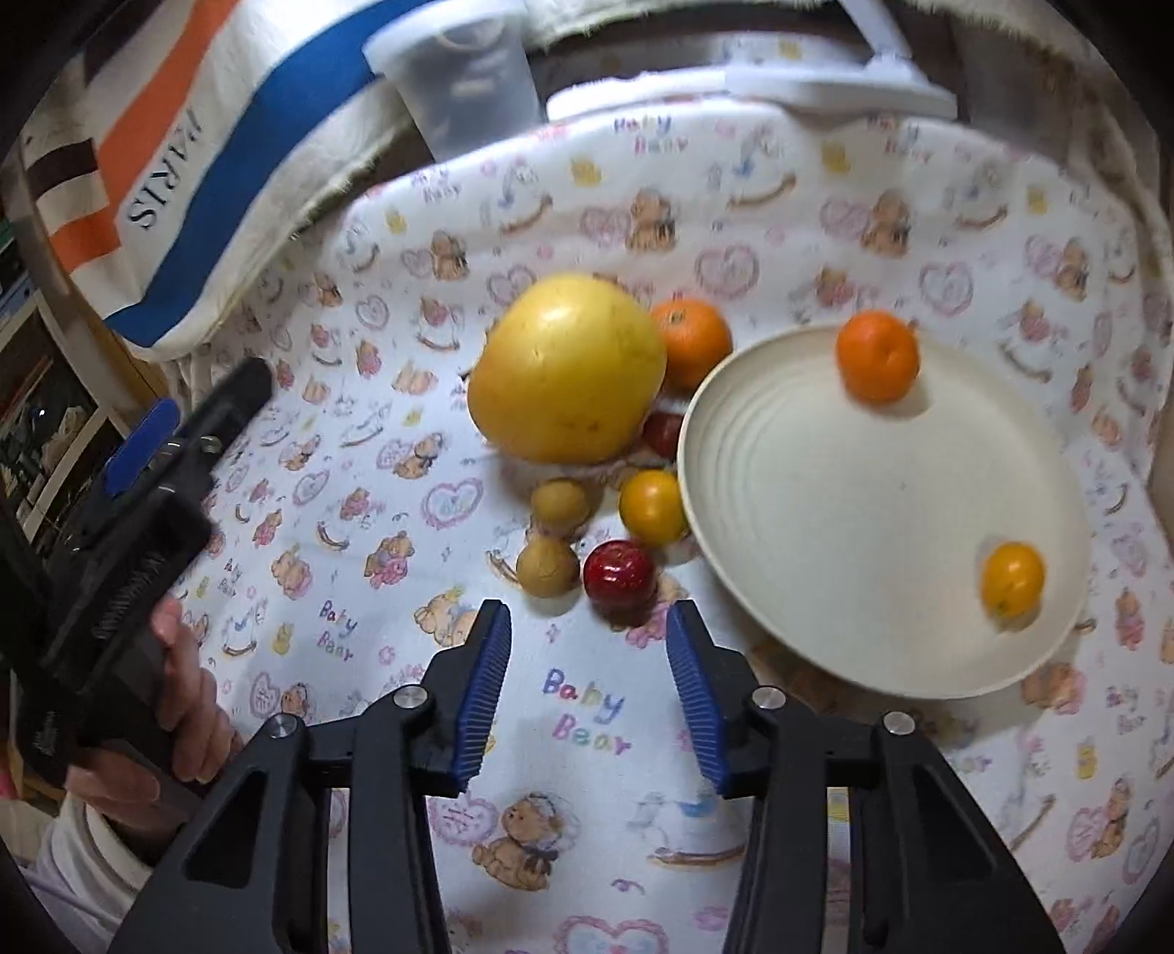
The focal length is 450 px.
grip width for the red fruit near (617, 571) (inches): 1.0
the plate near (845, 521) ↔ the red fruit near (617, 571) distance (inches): 3.7
